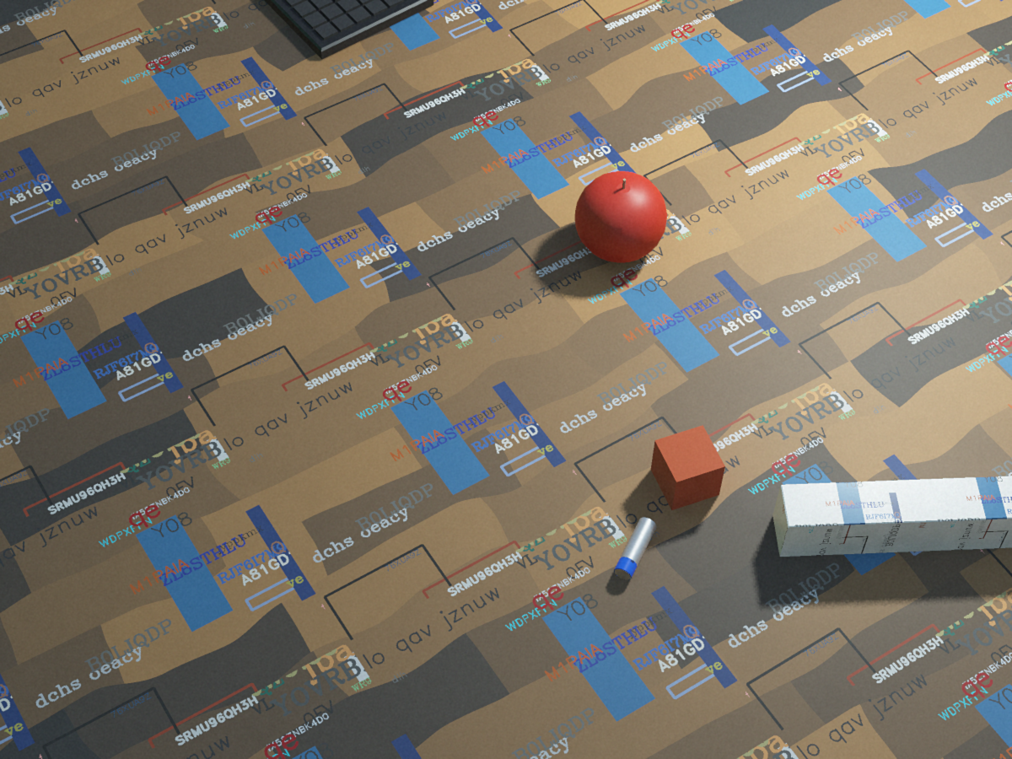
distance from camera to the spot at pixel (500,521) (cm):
130
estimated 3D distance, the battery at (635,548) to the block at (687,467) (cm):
7
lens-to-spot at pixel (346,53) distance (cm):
160
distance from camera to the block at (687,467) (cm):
128
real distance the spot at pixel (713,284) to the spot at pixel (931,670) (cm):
39
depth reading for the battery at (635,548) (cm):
127
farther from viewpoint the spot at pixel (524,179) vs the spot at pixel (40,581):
spot at pixel (524,179)
